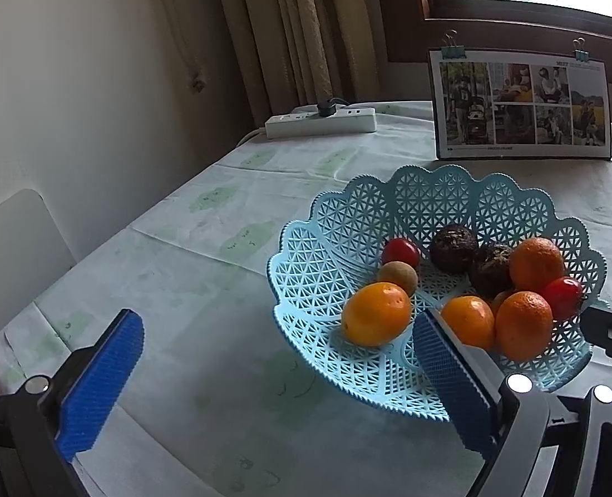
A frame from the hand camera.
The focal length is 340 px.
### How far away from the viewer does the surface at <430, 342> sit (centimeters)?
Around 10.2 centimeters.

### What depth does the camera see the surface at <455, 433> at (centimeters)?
I'd estimate 15.3 centimeters.

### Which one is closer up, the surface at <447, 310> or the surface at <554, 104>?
The surface at <447, 310> is nearer the lens.

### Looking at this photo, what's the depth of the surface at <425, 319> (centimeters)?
That's 10.6 centimeters.

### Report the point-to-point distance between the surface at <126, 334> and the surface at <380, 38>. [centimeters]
That's roughly 93.5 centimeters.

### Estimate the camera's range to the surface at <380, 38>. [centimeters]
Depth: 77.5 centimeters.

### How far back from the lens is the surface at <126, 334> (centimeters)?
The depth is 9.5 centimeters.

